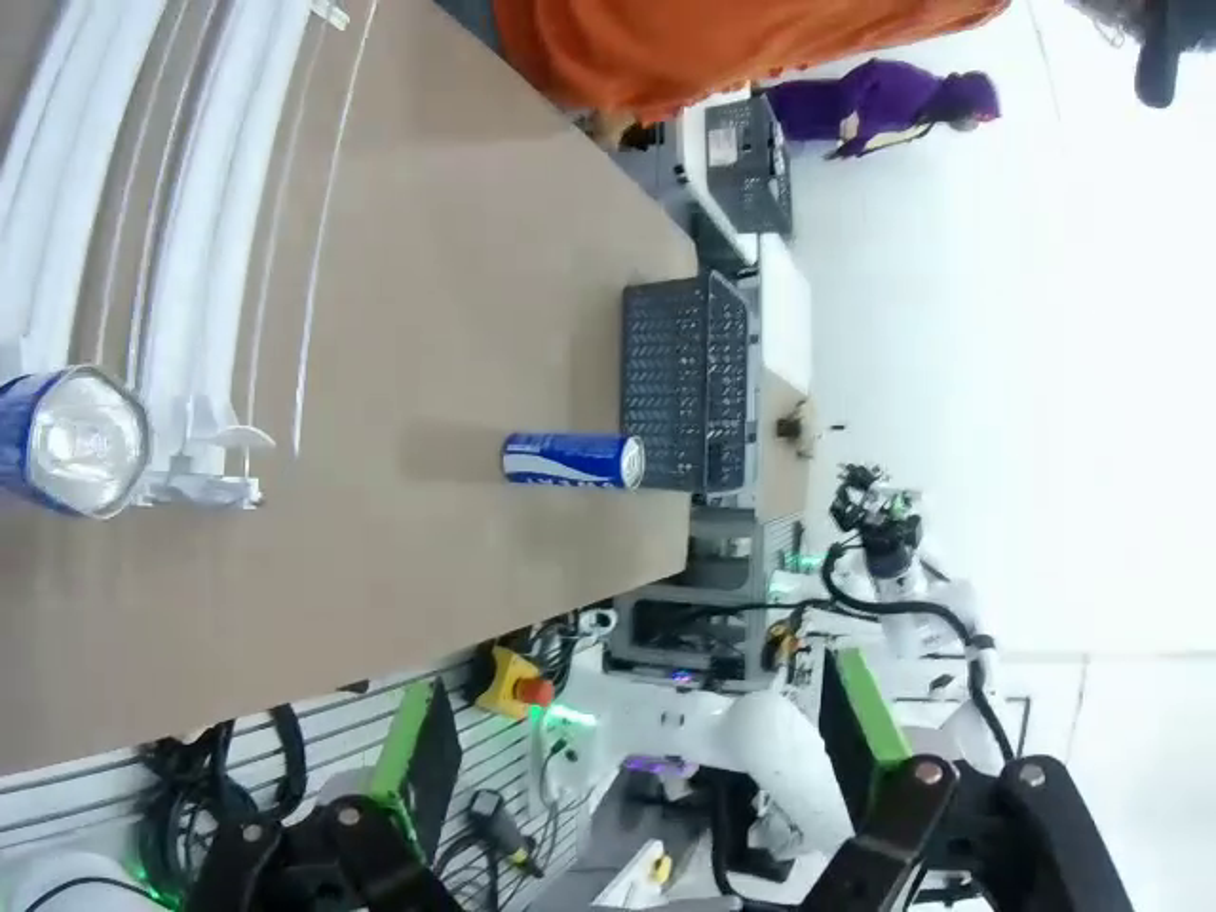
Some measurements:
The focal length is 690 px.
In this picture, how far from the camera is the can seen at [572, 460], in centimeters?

64.2

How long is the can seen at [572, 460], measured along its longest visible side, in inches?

5.5

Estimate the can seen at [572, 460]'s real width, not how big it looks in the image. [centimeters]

5.0

